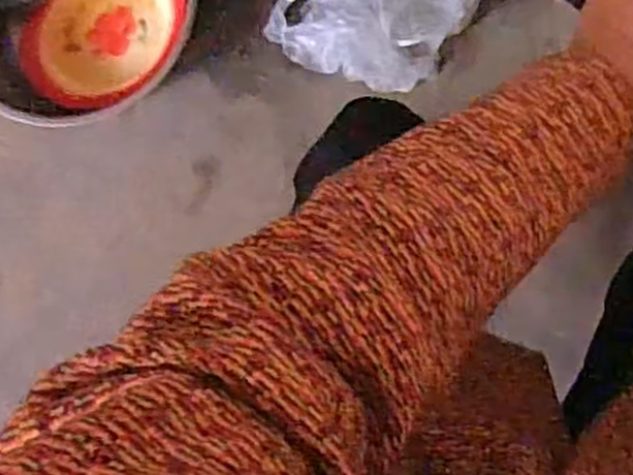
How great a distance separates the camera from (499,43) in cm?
100.7

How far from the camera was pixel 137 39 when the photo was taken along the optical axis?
103.9 cm

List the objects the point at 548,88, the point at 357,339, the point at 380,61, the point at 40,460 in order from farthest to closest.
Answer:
the point at 380,61 → the point at 548,88 → the point at 357,339 → the point at 40,460

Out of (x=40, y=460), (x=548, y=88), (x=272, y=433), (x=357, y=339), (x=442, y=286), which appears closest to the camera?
(x=40, y=460)

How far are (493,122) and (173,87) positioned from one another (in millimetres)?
773

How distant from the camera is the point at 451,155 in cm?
33.6

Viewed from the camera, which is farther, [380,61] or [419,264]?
[380,61]

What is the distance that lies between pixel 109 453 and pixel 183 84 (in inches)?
34.76

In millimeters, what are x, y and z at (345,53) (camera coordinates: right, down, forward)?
(37, -226, 991)

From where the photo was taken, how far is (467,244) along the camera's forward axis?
0.315m

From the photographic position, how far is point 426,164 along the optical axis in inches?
13.10

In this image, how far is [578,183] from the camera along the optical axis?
0.346 m

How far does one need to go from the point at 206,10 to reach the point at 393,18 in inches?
9.79

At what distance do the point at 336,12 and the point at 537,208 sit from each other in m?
0.697

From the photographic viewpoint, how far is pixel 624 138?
0.354 meters

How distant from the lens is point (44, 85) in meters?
1.063

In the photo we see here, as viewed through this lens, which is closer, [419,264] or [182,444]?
[182,444]

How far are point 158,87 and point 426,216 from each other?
79.1 centimetres

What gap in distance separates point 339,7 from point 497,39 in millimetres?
205

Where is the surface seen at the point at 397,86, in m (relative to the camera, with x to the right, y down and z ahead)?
(0.105, -0.193, 1.026)

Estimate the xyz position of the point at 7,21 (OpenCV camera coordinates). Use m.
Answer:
(-0.401, -0.281, 1.077)

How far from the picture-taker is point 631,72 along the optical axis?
13.67 inches
